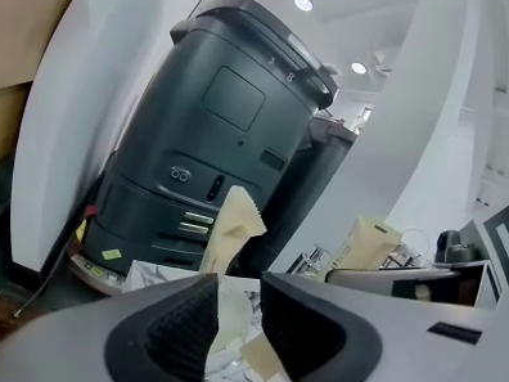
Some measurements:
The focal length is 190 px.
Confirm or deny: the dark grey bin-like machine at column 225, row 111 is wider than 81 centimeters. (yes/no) No.
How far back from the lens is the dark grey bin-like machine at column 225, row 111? 49.8 centimeters.
